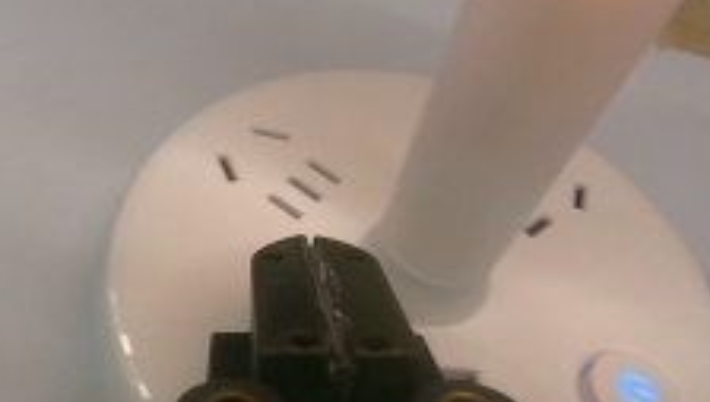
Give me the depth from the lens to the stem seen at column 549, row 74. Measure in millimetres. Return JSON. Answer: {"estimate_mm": 87}
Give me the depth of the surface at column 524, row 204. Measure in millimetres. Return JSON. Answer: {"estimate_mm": 106}
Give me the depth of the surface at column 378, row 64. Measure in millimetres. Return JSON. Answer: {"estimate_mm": 217}
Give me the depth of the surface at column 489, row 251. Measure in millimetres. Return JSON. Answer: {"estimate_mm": 115}
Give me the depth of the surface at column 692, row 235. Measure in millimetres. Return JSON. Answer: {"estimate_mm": 198}
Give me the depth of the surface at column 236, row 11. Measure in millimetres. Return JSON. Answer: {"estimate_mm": 221}
